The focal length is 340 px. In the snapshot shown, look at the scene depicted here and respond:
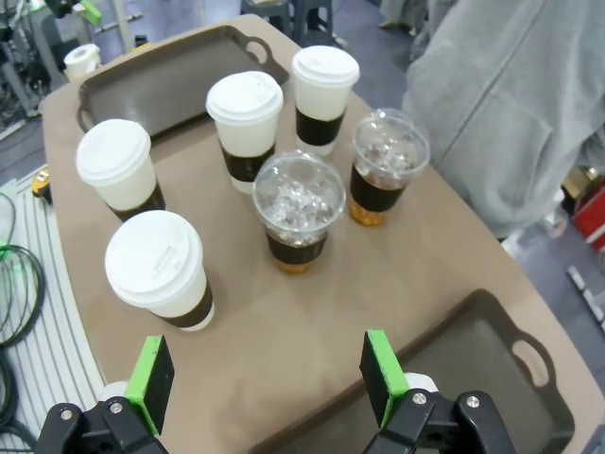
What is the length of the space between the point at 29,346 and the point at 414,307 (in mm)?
684

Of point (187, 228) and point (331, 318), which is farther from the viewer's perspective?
point (331, 318)

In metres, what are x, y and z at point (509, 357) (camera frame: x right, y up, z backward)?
(0.289, -0.169, -0.401)

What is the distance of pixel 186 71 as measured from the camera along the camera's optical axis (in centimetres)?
64.0

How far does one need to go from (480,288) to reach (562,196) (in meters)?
1.617

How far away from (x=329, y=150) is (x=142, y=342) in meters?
0.398

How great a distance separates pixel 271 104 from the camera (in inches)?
14.37

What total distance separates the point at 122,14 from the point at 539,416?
2.568m

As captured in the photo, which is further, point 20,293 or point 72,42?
point 72,42

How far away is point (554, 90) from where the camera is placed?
34.5cm

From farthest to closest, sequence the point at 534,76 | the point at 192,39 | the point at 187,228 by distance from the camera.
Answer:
the point at 192,39 → the point at 534,76 → the point at 187,228

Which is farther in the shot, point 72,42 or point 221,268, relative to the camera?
point 72,42

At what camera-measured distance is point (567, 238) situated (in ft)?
5.347

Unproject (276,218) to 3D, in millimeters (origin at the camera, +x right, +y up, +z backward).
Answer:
(-24, 17, -312)

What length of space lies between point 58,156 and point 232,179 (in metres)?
0.367

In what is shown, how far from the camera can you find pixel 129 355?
1.236 ft

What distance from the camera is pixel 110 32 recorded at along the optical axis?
7.467 feet

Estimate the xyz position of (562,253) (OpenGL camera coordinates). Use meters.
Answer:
(1.496, -0.100, -1.574)

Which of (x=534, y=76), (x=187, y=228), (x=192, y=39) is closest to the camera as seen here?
(x=187, y=228)

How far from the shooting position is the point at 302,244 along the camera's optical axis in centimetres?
35.4

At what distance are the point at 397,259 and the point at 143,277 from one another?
0.336 meters

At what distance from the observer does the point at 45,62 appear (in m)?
1.511

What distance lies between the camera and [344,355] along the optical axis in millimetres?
400
